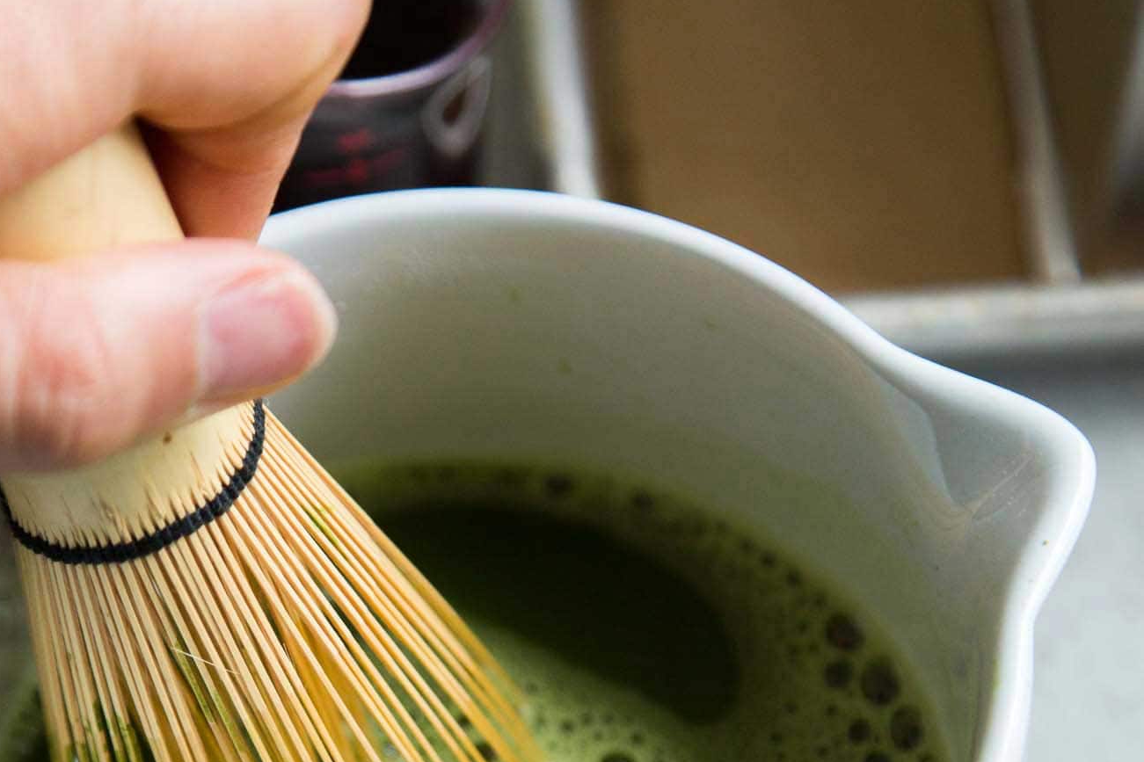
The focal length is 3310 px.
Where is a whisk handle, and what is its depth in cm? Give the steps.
Location: (163, 460)
Edges: (73, 156), (140, 539)
Size in the image = sqrt((140 - 73)^2 + (539 - 156)^2) = 389 px
Real size ≈ 4.0 cm
Depth = focal length * real size / size in the image = 3310 * 4.0 / 389 = 34.0 cm
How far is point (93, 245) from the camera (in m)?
0.328
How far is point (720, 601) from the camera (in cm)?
43.1
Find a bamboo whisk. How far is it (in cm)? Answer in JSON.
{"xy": [244, 664], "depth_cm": 36.5}
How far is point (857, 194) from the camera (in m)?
0.500
